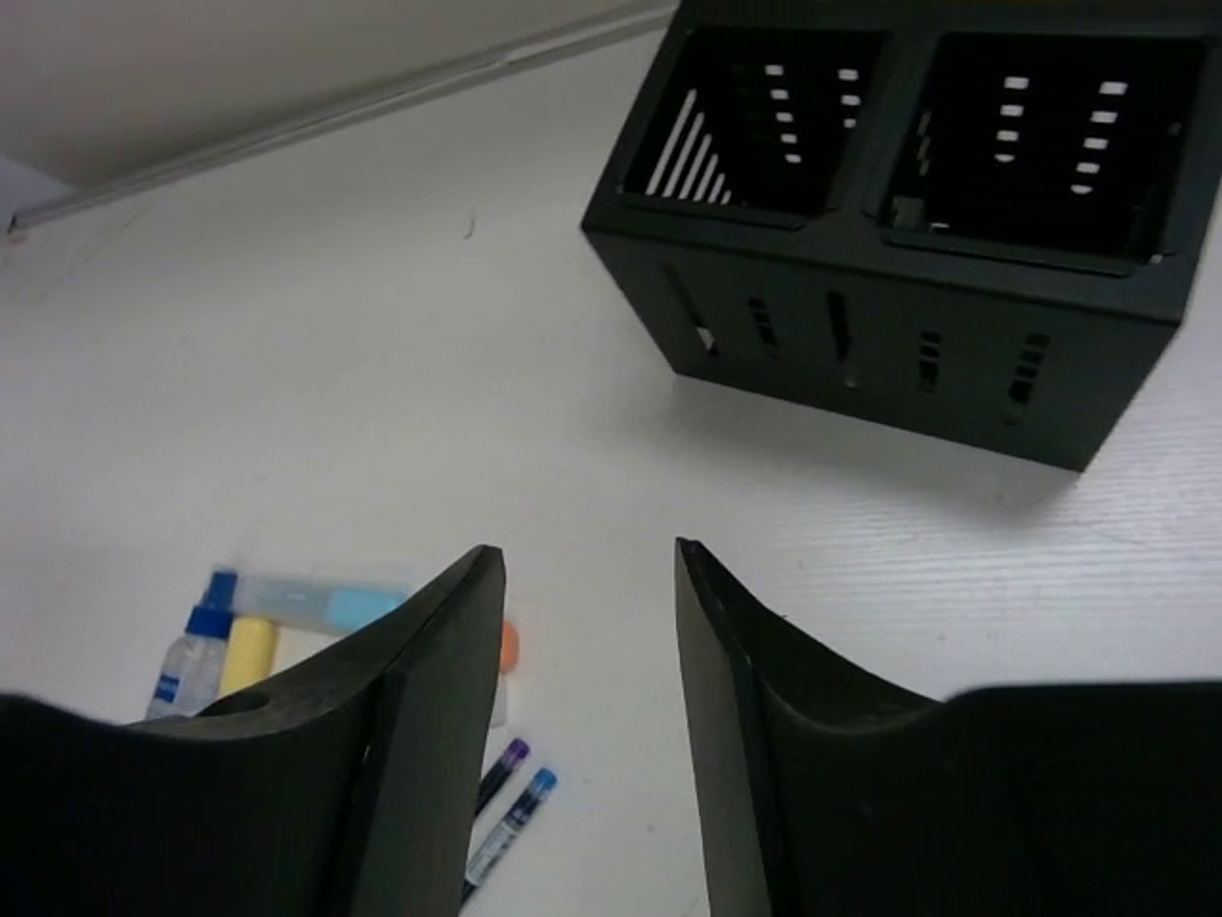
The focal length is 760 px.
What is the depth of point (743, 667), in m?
0.085
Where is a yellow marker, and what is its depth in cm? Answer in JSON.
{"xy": [252, 639], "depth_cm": 40.9}
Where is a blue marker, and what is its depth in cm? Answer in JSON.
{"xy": [503, 835], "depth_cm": 33.3}
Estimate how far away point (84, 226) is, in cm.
63.7
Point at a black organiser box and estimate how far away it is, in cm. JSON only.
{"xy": [936, 191], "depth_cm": 31.1}
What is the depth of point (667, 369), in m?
0.391
